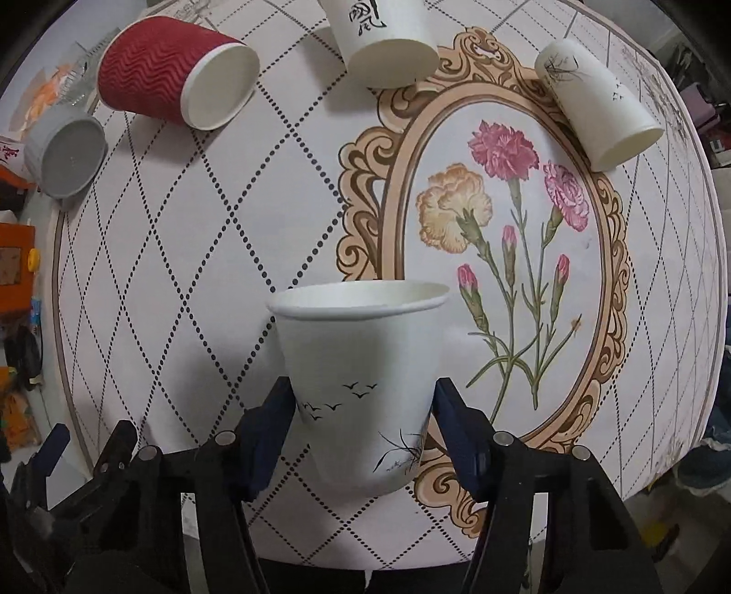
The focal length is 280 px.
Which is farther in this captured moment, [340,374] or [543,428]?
[543,428]

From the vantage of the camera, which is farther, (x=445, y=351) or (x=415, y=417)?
(x=445, y=351)

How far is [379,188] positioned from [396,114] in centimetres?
5.3

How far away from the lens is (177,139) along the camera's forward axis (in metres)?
0.14

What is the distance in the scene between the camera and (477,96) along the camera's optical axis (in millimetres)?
136

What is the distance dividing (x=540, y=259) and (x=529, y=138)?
0.08 meters

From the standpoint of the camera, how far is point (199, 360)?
0.507 ft

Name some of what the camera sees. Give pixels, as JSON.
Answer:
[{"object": "red ribbed cup", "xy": [173, 68]}, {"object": "grey mug", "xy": [63, 151]}]

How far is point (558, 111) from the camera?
13.3 centimetres

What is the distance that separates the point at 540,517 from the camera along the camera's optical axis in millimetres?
157

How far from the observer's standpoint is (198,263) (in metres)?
0.15

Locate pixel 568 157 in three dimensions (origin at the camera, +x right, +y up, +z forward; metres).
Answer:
(0.145, 0.108, 0.137)

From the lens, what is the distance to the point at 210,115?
0.407 feet

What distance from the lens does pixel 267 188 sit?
14.5cm

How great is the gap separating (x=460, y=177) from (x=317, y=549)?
0.28 m

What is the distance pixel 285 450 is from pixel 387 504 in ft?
0.26

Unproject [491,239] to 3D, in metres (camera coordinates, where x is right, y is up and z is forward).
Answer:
(0.073, 0.040, 0.144)

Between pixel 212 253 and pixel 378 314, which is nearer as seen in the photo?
pixel 378 314
